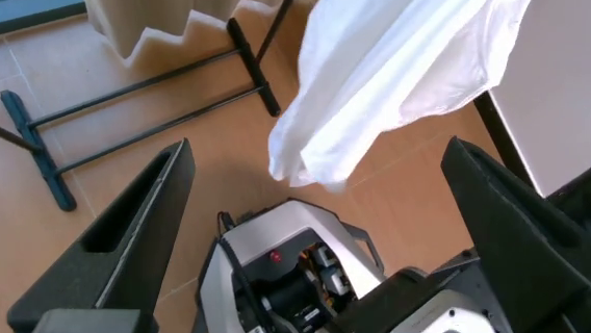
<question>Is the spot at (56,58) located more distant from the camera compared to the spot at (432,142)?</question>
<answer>no</answer>
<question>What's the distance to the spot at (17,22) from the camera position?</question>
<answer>approx. 102.2 cm</answer>
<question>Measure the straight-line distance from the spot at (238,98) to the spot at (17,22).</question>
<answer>approx. 70.3 cm</answer>
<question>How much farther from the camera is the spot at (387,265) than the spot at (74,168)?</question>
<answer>approx. 33.0 cm</answer>
